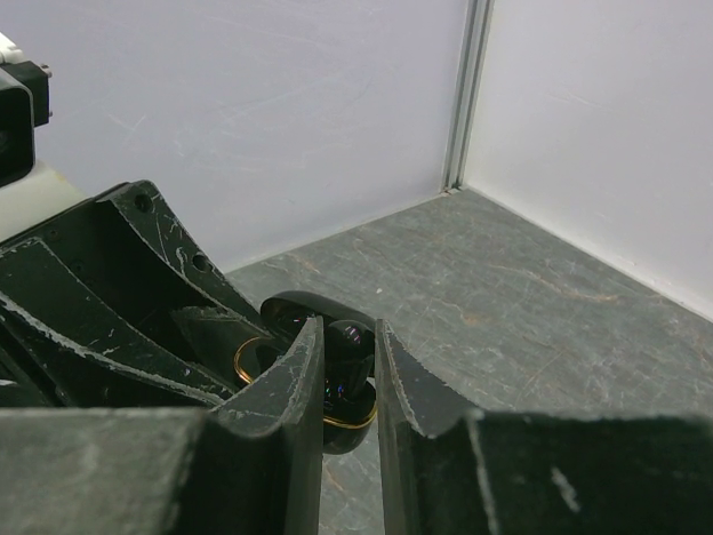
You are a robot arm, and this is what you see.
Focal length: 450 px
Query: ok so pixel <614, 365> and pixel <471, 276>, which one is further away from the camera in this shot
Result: In terms of distance to the camera, between pixel <614, 365> and pixel <471, 276> the larger belongs to pixel <471, 276>.
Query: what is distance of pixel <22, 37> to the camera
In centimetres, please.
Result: Pixel <22, 37> has a depth from the camera of 44.2 cm.
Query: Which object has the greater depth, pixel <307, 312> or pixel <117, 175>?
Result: Of the pair pixel <307, 312> and pixel <117, 175>, the one farther out is pixel <117, 175>.
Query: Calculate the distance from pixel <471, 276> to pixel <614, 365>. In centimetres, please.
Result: Straight-line distance, pixel <471, 276> to pixel <614, 365>: 21.2 cm.
